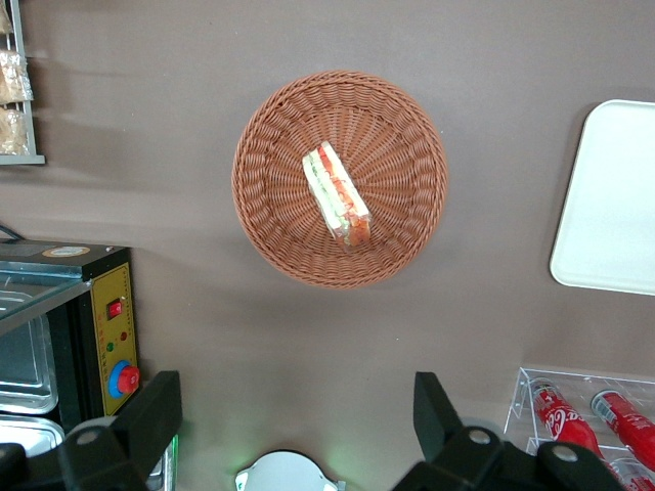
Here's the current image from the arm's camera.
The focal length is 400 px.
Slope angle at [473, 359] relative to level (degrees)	0 deg
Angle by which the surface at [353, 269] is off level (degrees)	52 deg
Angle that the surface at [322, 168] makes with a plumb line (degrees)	39 deg
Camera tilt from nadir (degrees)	14 deg
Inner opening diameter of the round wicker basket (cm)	27 cm
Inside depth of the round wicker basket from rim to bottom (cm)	4 cm
